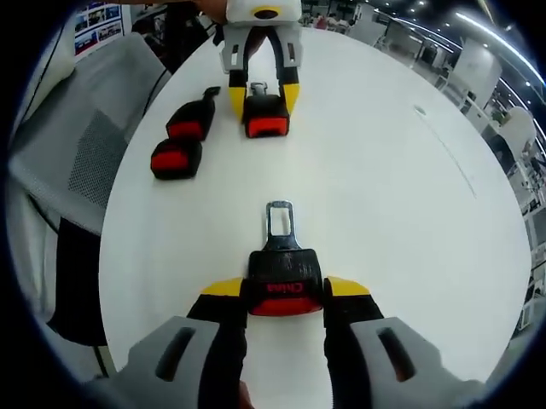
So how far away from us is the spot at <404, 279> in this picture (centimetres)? 14.0 centimeters
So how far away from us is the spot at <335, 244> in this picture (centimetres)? 15.6 centimeters
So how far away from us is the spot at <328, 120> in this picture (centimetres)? 25.0 centimeters
